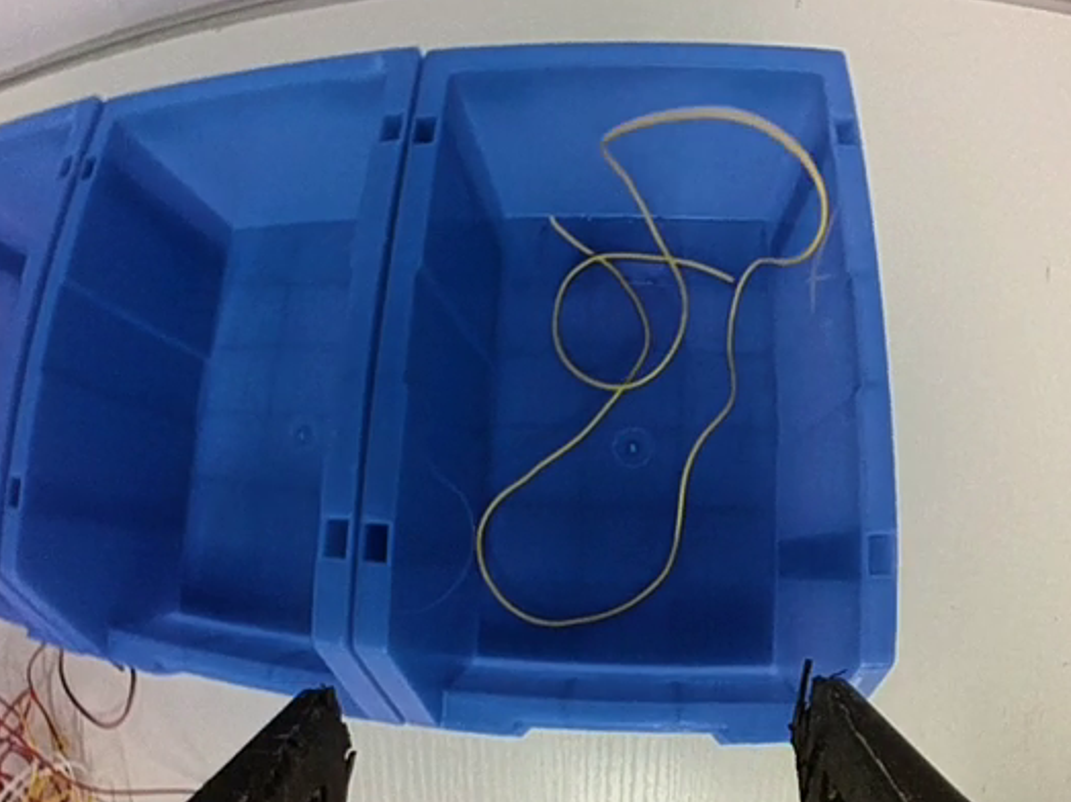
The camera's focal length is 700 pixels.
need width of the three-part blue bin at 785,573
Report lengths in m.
0.149
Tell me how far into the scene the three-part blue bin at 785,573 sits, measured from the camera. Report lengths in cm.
26.6
